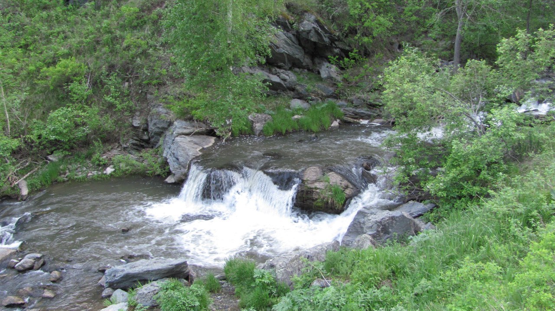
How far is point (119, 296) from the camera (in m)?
6.879
